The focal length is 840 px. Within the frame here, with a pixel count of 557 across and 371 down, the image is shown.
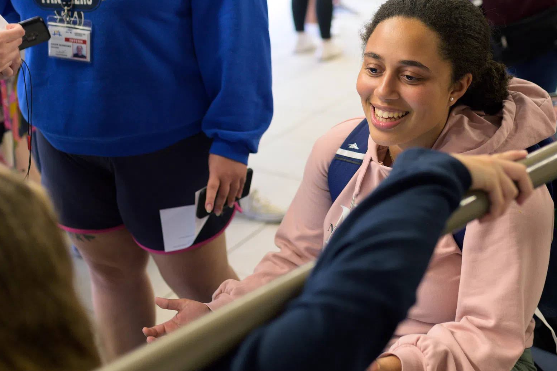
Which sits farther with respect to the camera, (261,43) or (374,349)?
(261,43)

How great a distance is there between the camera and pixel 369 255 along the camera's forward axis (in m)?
0.77

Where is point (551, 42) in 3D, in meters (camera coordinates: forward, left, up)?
(2.70, -0.89, 0.46)

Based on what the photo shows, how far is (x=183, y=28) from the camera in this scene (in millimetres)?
1727

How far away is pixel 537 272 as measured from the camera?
4.60 ft

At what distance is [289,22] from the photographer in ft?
20.8

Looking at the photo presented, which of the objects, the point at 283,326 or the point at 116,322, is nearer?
the point at 283,326

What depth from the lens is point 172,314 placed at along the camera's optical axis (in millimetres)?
2787

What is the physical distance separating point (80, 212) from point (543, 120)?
100cm

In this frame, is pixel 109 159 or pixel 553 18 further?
pixel 553 18

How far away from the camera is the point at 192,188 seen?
1.83m

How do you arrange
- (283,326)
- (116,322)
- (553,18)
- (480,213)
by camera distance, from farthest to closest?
1. (553,18)
2. (116,322)
3. (480,213)
4. (283,326)

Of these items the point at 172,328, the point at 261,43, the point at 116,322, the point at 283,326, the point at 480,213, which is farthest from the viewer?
the point at 116,322

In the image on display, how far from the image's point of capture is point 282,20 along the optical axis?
6354 millimetres

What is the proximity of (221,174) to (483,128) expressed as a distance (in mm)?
557

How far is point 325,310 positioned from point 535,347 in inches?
47.0

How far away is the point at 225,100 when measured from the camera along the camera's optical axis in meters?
1.73

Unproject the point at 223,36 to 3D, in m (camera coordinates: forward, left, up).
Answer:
(1.69, 0.11, 0.30)

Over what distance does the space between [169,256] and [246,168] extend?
281 millimetres

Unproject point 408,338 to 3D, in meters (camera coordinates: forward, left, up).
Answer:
(1.38, -0.21, -0.25)

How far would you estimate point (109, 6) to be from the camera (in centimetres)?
165

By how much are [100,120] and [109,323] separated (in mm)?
594

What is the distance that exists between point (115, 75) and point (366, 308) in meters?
1.08
